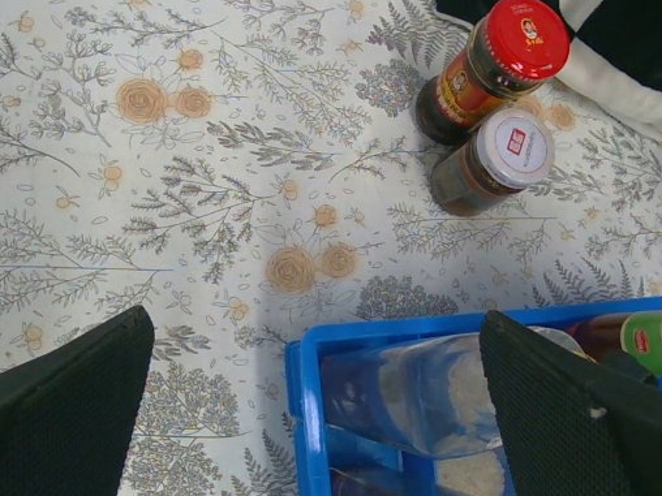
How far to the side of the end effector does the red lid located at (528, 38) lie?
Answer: right 5.7 inches
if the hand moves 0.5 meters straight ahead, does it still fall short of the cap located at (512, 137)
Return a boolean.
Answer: false
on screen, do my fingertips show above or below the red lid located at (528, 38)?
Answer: below
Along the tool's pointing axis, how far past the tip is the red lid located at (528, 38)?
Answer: 11.1 inches
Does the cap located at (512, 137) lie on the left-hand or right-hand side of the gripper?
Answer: right
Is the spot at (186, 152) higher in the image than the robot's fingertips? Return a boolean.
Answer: true
